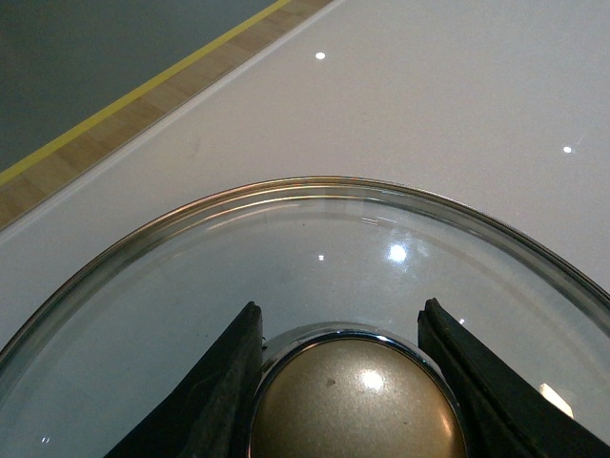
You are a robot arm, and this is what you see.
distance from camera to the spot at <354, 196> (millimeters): 186
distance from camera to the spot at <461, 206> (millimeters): 175
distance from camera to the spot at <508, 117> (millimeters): 232
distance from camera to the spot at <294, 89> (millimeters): 252
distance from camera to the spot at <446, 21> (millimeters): 301
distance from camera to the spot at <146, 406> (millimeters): 148
